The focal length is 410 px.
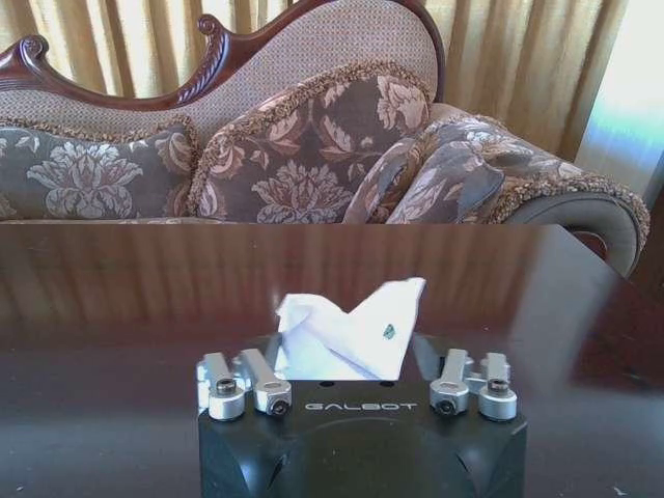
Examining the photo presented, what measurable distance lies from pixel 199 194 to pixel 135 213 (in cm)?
20.7

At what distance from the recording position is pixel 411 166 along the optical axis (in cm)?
94.9

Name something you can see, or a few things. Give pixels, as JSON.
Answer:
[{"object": "white crumpled paper", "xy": [352, 332]}]

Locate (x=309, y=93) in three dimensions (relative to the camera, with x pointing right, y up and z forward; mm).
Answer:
(-54, 466, 1194)

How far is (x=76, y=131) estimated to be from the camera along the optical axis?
1247 mm

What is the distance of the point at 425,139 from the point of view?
1.18m

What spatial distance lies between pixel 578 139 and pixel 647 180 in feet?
2.63

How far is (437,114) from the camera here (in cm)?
128.7

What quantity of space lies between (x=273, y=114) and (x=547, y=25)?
1548 millimetres

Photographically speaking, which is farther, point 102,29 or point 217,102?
point 102,29

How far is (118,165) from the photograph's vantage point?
4.023 feet

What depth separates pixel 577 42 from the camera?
76.18 inches

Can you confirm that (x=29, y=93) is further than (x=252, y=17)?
No

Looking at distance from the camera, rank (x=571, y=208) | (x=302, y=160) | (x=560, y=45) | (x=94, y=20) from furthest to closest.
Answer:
1. (x=560, y=45)
2. (x=94, y=20)
3. (x=302, y=160)
4. (x=571, y=208)

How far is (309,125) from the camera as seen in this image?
121.2cm

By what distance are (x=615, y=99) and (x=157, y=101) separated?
1.74 meters

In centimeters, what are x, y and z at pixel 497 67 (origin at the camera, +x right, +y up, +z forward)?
(83.1, 90.1, 197.4)

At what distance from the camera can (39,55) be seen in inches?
52.32
